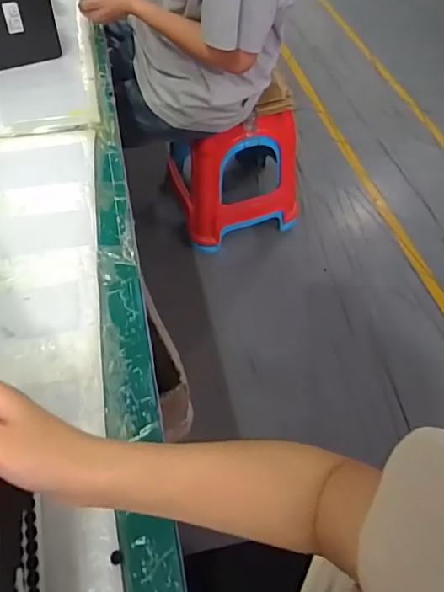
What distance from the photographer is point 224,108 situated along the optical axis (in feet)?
3.15

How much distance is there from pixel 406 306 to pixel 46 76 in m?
1.14

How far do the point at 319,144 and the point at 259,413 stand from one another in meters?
1.12

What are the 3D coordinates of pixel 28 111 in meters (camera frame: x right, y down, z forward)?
(-0.334, -0.318, 0.759)

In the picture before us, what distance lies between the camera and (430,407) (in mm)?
1268

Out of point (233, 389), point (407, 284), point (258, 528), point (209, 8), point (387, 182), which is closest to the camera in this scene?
point (258, 528)

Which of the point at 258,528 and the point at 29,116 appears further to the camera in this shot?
the point at 29,116

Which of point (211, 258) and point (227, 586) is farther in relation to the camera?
point (211, 258)

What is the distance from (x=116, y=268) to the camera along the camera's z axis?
607 millimetres

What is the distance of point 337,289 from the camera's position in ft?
4.69

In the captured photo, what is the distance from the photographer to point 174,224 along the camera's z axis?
149.6 centimetres

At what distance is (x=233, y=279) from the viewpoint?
1.56 metres

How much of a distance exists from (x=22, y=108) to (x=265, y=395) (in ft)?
2.93

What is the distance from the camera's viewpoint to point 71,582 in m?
0.44

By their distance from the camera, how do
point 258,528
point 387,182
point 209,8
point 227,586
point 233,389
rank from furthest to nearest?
point 387,182, point 233,389, point 209,8, point 227,586, point 258,528

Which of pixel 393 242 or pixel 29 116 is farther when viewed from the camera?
pixel 393 242

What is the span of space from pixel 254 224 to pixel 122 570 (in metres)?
1.16

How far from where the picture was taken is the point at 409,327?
1.42 metres

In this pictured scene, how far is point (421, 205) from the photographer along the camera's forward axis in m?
1.64

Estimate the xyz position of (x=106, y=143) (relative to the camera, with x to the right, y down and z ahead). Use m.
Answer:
(-0.186, -0.247, 0.726)

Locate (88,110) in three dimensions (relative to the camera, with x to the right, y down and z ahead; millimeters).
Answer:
(-231, -319, 763)

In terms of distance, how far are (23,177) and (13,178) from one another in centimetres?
1.3

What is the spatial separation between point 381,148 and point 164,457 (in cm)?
173.9
